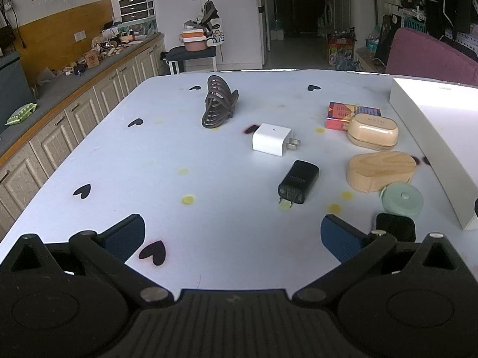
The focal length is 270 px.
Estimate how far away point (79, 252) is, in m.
0.07
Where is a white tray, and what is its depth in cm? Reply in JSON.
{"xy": [458, 118], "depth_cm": 36.4}
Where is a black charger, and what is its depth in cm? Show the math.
Position in the image: (294, 189)
Edges: (284, 177), (309, 190)
Apparent size = √((309 − 284)² + (190 − 177)²) = 28 px
True size ≈ 2.9 cm
Depth = focal length × true size ÷ apparent size = 270 × 2.9 ÷ 28 = 28.0 cm
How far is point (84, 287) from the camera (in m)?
0.06
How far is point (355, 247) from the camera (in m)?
0.10
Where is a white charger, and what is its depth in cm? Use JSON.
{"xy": [272, 139], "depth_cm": 32.3}
